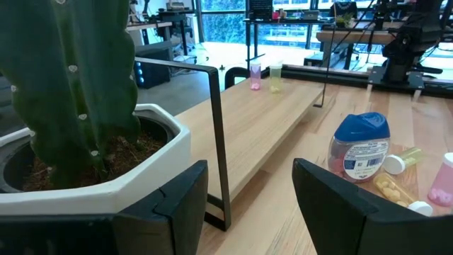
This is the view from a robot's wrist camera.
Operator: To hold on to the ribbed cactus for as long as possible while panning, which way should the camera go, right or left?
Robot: left
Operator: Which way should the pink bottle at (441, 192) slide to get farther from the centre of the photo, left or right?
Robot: right
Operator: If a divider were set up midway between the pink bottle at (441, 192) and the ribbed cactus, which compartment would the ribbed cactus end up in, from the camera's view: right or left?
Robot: left
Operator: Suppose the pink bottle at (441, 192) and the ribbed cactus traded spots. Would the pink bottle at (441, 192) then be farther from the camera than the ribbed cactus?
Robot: no
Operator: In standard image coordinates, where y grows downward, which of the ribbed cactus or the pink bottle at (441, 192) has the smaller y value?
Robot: the ribbed cactus
